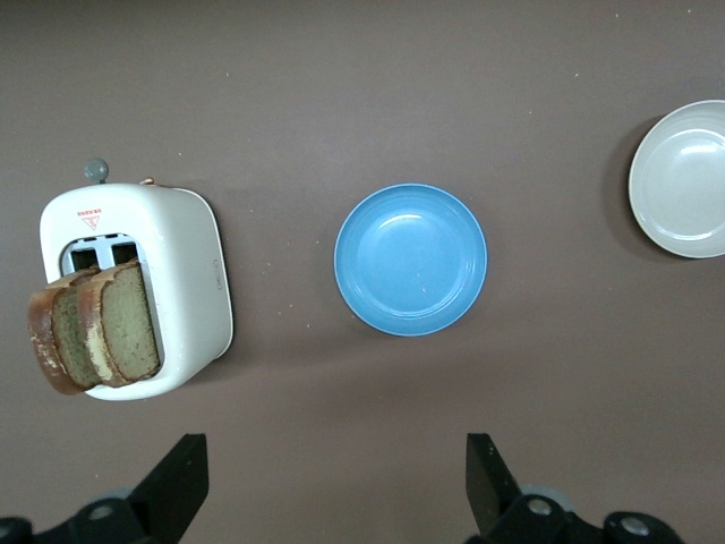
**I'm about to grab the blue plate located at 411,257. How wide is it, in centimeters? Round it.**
20 cm.

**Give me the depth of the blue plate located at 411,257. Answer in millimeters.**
584 mm.

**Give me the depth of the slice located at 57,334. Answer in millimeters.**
371 mm.

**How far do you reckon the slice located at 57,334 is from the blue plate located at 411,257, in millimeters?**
395 mm.

